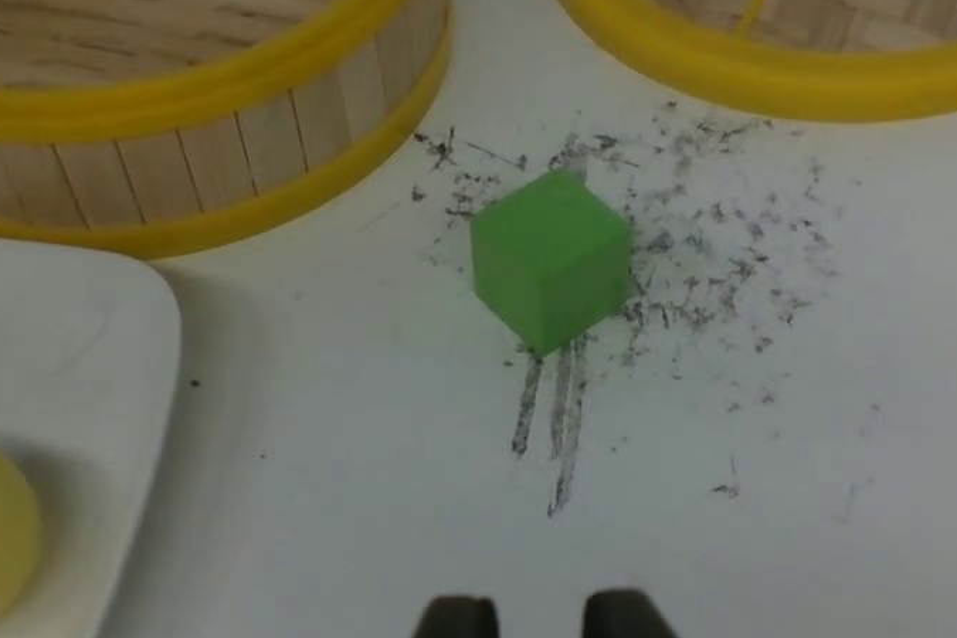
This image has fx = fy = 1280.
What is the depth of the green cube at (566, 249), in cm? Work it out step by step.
Real size ≈ 5.0 cm
Endpoints: (483, 302), (620, 216)
Size in the image = √((620 − 483)² + (302 − 216)²) = 162 px
Distance = focal length × real size / size in the image = 1280 × 5.0 / 162 = 39.5 cm
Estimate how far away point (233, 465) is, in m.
0.363
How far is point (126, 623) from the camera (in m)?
0.333
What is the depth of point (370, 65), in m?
0.405
